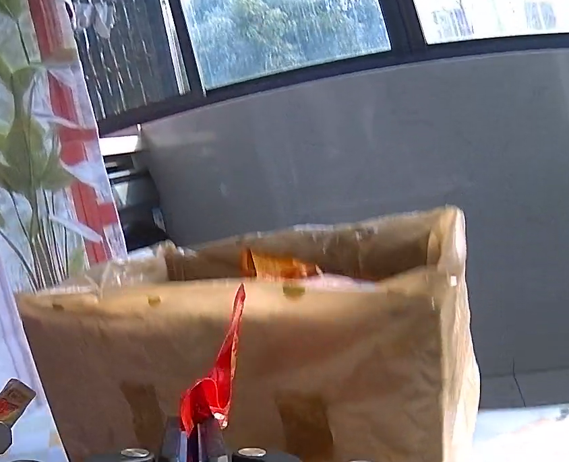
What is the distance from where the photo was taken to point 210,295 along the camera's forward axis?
0.254 metres

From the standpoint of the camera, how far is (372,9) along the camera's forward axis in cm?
152.7

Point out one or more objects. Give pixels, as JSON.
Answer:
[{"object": "red packet", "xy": [214, 373]}]

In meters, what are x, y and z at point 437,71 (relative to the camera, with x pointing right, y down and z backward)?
(0.455, -0.470, -1.379)

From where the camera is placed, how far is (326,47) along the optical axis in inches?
62.27

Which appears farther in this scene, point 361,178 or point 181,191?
point 181,191

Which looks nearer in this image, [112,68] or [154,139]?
[154,139]

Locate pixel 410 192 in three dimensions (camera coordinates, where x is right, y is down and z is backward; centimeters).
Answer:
(37.4, -12.0, -145.9)

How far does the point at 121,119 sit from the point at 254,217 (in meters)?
0.622

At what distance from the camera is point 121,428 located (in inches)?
12.07

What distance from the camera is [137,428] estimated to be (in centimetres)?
30.0

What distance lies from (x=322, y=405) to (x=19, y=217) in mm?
667

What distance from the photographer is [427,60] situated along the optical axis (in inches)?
58.00

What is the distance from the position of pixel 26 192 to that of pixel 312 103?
945 mm

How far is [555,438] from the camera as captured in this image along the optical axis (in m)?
0.404

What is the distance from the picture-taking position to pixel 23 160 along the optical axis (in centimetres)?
75.1

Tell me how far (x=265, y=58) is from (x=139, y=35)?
0.506 meters

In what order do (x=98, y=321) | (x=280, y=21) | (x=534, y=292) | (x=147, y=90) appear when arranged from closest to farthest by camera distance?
(x=98, y=321), (x=534, y=292), (x=280, y=21), (x=147, y=90)
